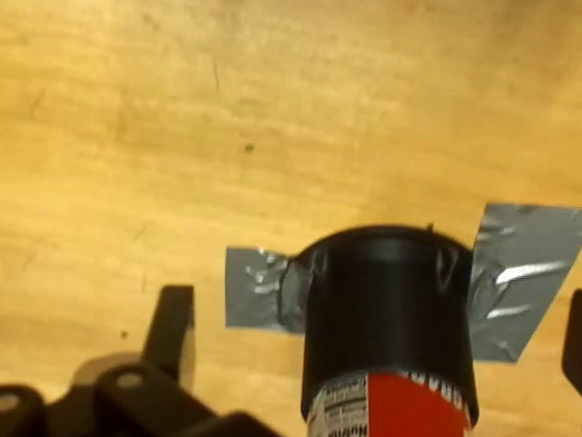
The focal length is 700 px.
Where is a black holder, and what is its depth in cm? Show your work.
Pixel: (387, 316)
Edge pixels: (306, 329), (466, 322)
Size in pixels = sqrt((466 - 306)^2 + (329 - 322)^2) = 160 px
True size: about 7.4 cm
Distance = focal length * true size / size in pixels = 700 * 7.4 / 160 = 32.4 cm
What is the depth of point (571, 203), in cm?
30.6
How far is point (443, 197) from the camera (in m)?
0.31
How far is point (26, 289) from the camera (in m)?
0.39
